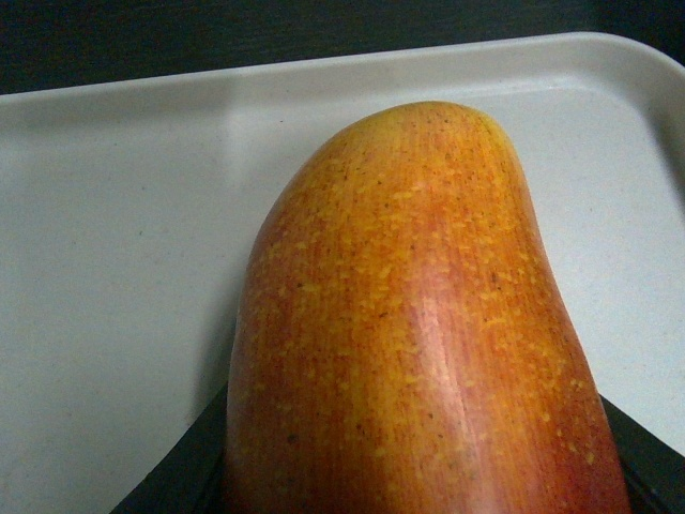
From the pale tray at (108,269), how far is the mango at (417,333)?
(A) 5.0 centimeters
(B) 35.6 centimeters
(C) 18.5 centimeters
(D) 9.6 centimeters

D

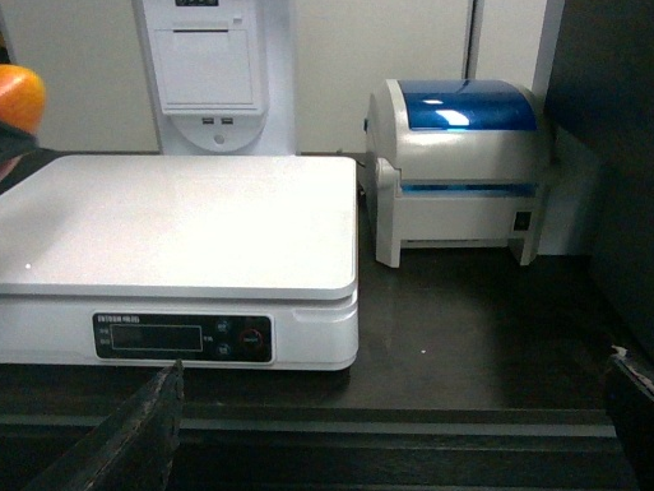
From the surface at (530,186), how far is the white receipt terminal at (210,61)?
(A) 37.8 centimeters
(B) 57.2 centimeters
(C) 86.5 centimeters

A

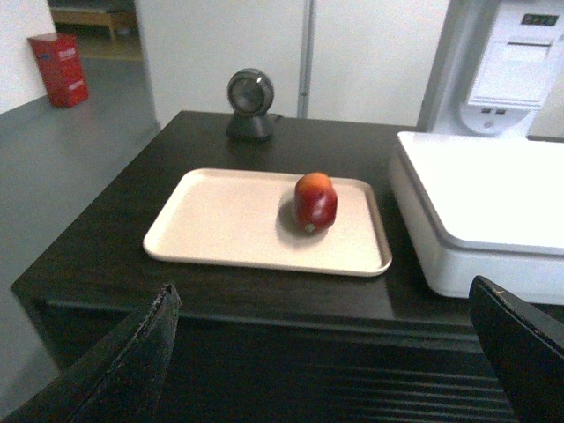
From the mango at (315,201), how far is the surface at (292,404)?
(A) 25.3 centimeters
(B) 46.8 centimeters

A

